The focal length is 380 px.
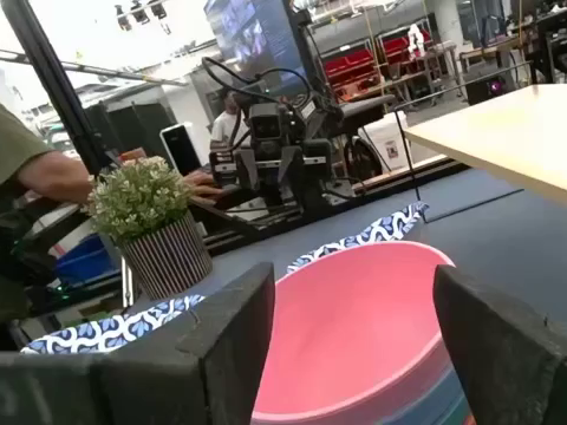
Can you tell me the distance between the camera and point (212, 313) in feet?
0.247

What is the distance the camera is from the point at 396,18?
3.388 meters

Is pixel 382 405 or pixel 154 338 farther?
pixel 382 405

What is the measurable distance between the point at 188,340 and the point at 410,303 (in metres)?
0.220

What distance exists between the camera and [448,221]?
1.864ft

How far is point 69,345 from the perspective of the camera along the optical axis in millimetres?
503

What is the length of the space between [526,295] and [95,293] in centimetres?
79.7

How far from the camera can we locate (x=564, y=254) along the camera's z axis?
38.8cm

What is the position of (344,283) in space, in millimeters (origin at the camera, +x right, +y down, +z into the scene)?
(46, 54, 284)

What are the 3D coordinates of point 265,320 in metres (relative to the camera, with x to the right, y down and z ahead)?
(-0.004, 0.026, 0.093)

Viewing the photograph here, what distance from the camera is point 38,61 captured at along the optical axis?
2.325ft

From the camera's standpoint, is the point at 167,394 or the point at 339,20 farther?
the point at 339,20

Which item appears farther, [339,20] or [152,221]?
[339,20]

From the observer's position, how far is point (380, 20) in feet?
11.135

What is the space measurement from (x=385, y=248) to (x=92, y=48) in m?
3.700

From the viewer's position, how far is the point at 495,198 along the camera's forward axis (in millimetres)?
579

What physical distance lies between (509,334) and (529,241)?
44.9 cm
